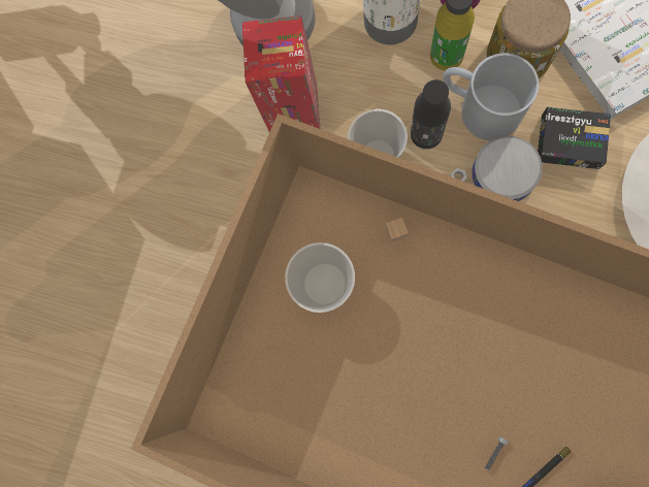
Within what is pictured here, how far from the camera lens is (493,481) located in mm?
798

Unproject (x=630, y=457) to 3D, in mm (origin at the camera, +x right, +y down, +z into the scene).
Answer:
(373, 261, 791)

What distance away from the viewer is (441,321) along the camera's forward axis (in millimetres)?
837

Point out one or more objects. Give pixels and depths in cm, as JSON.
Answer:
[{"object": "cube", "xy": [396, 229], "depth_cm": 83.9}, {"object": "bottle", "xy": [430, 115], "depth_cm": 77.2}, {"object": "box", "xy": [574, 137], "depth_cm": 83.9}]

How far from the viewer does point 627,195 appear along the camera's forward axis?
0.834 metres

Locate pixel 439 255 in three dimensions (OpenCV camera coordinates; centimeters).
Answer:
(15.1, 1.6, 85.2)

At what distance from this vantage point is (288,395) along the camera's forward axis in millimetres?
836

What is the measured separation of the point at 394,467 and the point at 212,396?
0.829 feet

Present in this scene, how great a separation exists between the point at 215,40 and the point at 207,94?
83mm

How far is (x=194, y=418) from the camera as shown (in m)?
0.841

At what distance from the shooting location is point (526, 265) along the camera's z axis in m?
0.841

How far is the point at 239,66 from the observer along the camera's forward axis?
926 millimetres

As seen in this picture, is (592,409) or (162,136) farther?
(162,136)

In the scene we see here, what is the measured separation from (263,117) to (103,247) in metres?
0.296

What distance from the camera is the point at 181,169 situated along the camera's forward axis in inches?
35.67

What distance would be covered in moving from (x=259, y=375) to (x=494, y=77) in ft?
1.653
